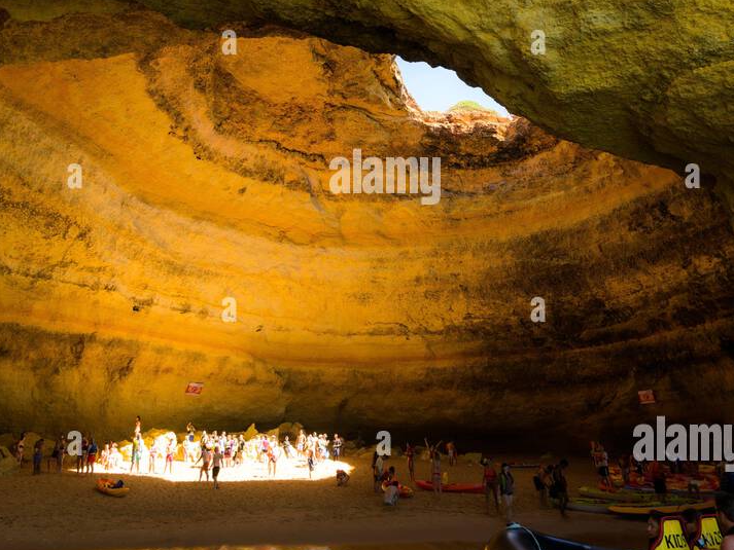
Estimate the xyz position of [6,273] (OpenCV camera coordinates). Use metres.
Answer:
(-8.26, -0.06, 16.26)

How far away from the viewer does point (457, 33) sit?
7139 mm

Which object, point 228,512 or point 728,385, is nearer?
point 228,512

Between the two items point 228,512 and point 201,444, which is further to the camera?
point 201,444

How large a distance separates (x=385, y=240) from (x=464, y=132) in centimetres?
408

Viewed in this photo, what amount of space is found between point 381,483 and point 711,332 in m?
9.15

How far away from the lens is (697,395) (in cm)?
1818

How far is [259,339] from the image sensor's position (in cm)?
2119

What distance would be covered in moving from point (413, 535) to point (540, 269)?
10.0m

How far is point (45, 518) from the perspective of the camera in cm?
1210

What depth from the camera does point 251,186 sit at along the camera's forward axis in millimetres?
19523

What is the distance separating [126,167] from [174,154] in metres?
1.21

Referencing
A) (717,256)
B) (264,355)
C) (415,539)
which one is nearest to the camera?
(415,539)

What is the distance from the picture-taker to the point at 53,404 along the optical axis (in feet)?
57.7

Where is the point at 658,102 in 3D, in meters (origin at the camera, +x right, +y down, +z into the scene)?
(3.19, -1.90, 7.44)

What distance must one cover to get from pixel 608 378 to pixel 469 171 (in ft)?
23.7

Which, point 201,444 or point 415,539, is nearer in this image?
point 415,539

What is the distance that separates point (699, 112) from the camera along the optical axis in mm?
7296

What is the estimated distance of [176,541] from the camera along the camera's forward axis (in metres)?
11.1

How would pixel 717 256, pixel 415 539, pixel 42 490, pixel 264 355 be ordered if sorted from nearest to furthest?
pixel 415 539 → pixel 42 490 → pixel 717 256 → pixel 264 355

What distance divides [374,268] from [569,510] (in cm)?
965

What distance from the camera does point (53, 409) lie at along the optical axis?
1760cm

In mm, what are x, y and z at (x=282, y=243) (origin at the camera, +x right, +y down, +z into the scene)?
(-2518, -988, 20932)
